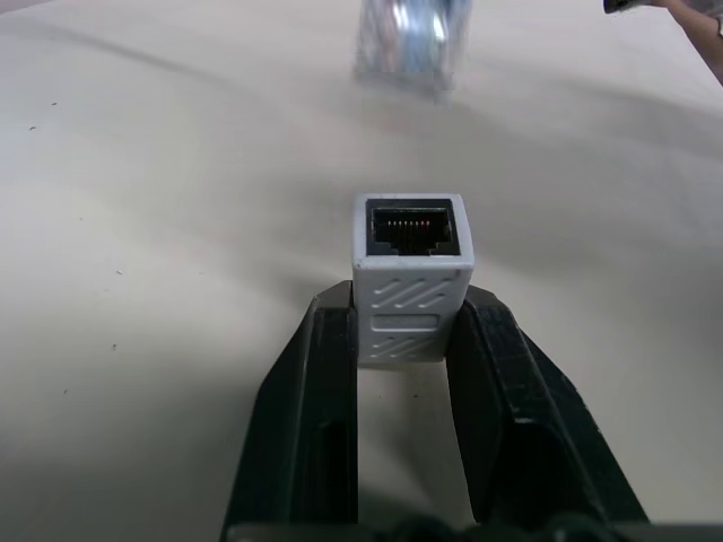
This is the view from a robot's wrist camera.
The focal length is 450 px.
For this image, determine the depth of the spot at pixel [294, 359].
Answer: 2.8 inches.
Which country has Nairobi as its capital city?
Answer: Nairobi is the capital of Kenya.
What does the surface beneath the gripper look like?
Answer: It is a plain, pale off-white surface with a few small dark specks.
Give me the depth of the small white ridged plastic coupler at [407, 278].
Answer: 3.0 inches.
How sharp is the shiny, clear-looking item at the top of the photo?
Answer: Blurry and out of focus
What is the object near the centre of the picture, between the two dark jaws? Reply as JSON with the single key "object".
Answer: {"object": "white Ethernet coupler"}
